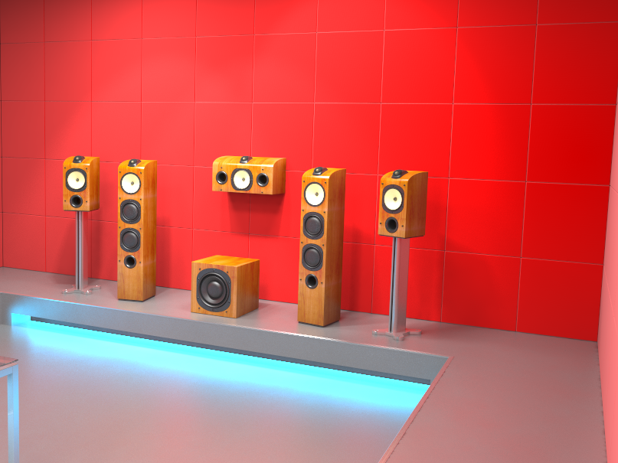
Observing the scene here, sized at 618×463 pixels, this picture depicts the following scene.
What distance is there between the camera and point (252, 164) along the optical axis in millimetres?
4897

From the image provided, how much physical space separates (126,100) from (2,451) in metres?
3.18

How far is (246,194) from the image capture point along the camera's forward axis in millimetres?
5193

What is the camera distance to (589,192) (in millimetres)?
4292

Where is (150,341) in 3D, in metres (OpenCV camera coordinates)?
(-1.14, 0.79, 4.88)

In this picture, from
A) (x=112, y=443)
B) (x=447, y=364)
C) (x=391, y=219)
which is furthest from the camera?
(x=391, y=219)

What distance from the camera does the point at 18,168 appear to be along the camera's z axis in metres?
6.01

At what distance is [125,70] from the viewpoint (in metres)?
5.49

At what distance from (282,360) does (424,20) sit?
2483 mm

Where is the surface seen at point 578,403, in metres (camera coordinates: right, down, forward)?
(1.29, 0.82, 3.27)

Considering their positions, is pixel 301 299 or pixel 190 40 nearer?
pixel 301 299

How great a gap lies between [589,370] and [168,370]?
97.9 inches

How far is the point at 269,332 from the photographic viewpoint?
434 centimetres

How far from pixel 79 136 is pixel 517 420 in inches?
168

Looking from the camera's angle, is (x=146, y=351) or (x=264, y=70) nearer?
(x=146, y=351)

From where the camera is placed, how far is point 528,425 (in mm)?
2986

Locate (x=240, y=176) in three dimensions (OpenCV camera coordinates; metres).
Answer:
(-0.50, -0.40, 4.96)

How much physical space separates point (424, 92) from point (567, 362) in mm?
1960

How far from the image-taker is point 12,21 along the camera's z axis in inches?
231

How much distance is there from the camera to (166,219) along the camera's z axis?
18.0 feet

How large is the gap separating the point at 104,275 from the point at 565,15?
4.06 m

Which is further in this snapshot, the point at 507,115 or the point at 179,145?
the point at 179,145

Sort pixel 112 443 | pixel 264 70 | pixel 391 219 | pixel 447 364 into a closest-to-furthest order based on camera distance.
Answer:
1. pixel 112 443
2. pixel 447 364
3. pixel 391 219
4. pixel 264 70
